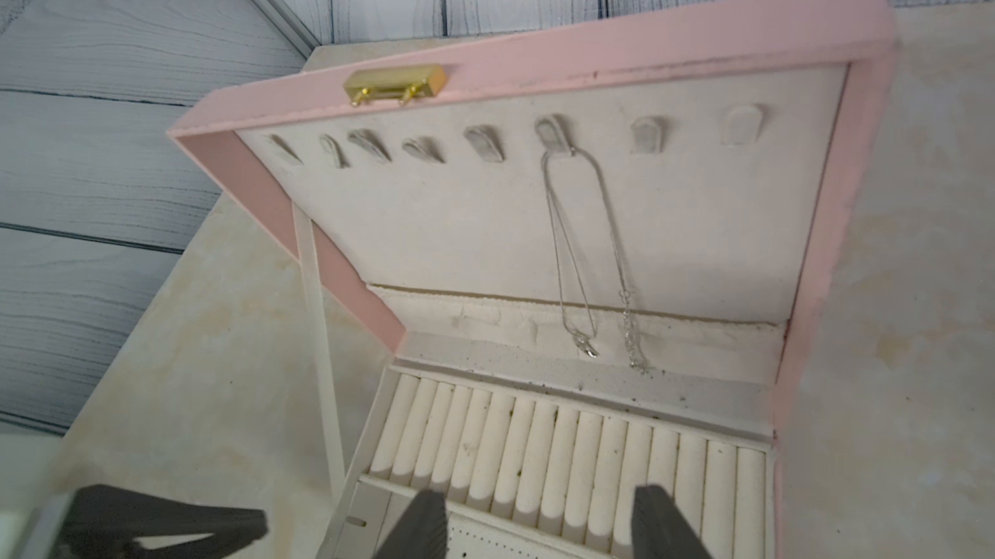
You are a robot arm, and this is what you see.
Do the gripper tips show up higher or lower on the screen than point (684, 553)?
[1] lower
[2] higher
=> 2
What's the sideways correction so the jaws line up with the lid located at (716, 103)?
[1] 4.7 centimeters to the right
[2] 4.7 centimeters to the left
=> 1
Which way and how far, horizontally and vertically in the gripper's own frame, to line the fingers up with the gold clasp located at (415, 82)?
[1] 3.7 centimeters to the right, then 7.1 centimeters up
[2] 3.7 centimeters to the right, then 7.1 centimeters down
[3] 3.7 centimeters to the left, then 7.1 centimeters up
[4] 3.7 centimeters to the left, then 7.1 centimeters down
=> 3
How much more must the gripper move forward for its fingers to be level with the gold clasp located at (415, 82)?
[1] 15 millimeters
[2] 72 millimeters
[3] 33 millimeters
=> 2
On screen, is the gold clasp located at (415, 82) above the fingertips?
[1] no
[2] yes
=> 2
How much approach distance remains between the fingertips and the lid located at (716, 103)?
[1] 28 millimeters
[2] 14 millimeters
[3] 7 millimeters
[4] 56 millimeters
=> 4
